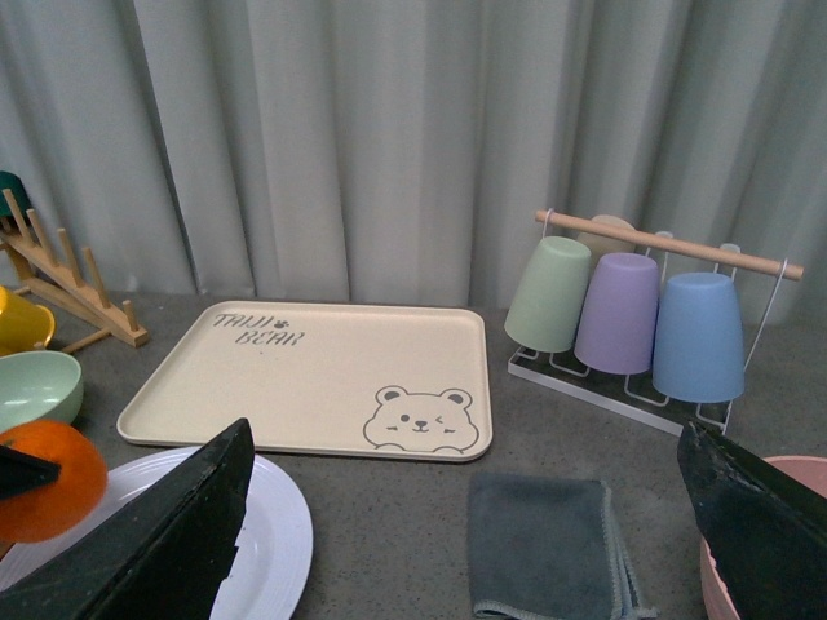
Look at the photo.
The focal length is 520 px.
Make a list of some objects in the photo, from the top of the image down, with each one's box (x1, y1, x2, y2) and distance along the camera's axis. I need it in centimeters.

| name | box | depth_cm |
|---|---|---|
| green cup | [0, 170, 31, 217] | 69.3 |
| wooden dish rack | [0, 189, 149, 354] | 78.4 |
| cup drying rack | [508, 211, 804, 435] | 55.6 |
| green cup | [504, 236, 591, 353] | 53.9 |
| purple cup | [574, 252, 660, 375] | 49.5 |
| blue cup | [653, 273, 744, 404] | 45.9 |
| yellow mug | [0, 285, 56, 356] | 56.5 |
| beige tray | [118, 302, 492, 461] | 59.8 |
| light green bowl | [0, 350, 83, 433] | 54.3 |
| white plate | [0, 447, 313, 620] | 36.1 |
| dark gray cloth | [468, 473, 658, 620] | 39.7 |

